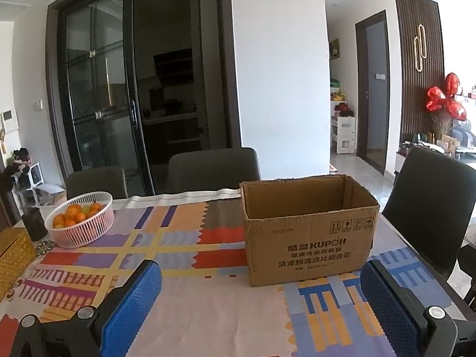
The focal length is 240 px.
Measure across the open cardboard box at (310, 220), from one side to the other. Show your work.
Actual span ~ 20.8 cm
Opposite edges: (307, 176), (316, 278)
Span in pixels = sqrt((316 - 307)**2 + (278 - 176)**2) = 102 px
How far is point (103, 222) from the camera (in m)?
0.600
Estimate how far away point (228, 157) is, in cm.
95.3
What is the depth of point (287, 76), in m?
1.395
